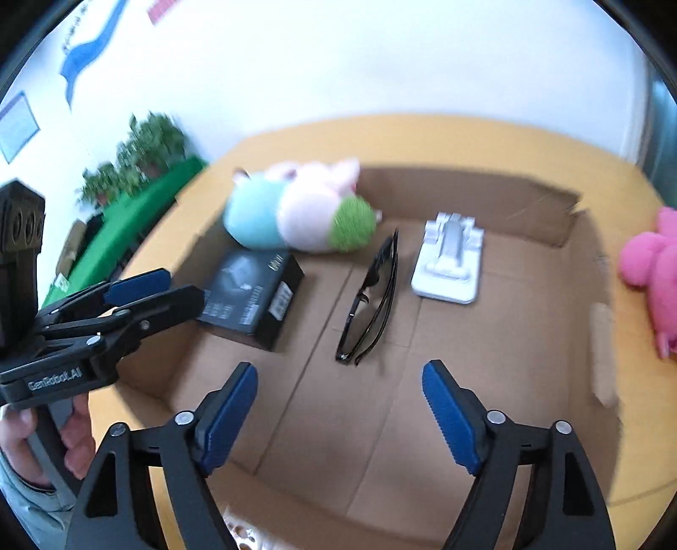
Q1. Verify: point [403, 354] has smaller depth from the camera than point [432, 433].
A1. no

Q2. Point [305, 389] is how far from the camera? In centimeters, please.
A2. 22.7 cm

Q3. What is the direct line distance between point [301, 187] and point [447, 499]? In centimeters, please.
A3. 32.2 cm

Q4. Depth reading at point [301, 187]? In centimeters, please.
A4. 26.0 cm

Q5. Looking at this photo, would you say point [173, 314] is nearer to the camera than point [447, 499]?
A5. yes

Q6. Would point [295, 452] be more than 9 cm from the camera in this shot?
A6. yes

Q7. For the log: distance between point [403, 354] and point [305, 389]? In centimeters, please.
A7. 9.5 cm

Q8. Estimate, in the real 3D scene, the distance from point [173, 314] to point [295, 452]. In centimeters, please.
A8. 16.0 cm

